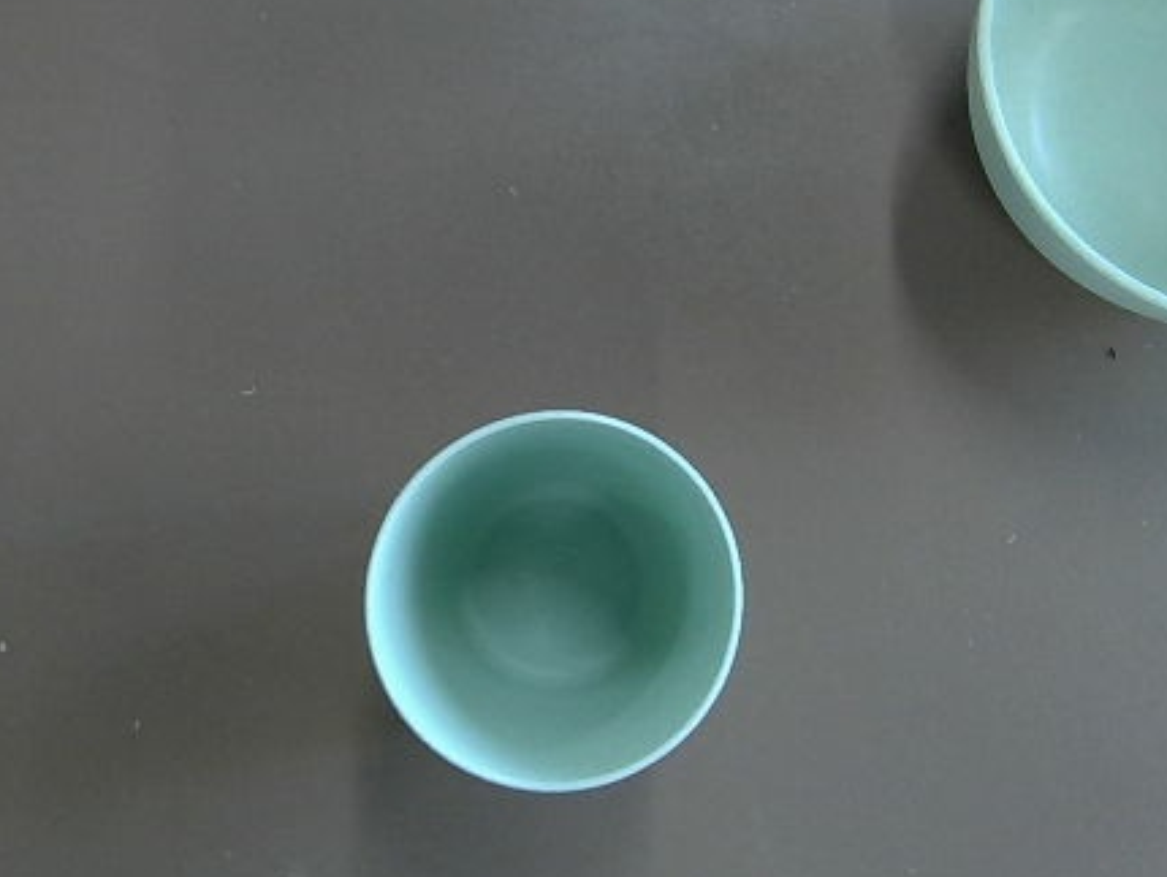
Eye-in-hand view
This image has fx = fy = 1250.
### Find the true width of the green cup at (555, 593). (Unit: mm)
Roughly 76 millimetres.

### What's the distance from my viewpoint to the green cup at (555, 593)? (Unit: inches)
It's roughly 13.2 inches from the lens.

